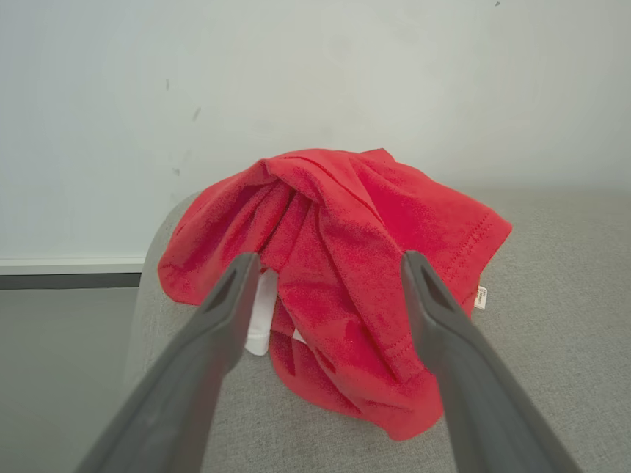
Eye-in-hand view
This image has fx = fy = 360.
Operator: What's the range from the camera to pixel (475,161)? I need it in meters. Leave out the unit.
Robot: 0.572
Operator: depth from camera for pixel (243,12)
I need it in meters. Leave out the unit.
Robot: 0.414
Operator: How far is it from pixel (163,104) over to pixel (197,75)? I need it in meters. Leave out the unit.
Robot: 0.061
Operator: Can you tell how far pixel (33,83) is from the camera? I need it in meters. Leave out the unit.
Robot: 0.444
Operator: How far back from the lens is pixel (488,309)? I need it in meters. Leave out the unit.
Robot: 0.265
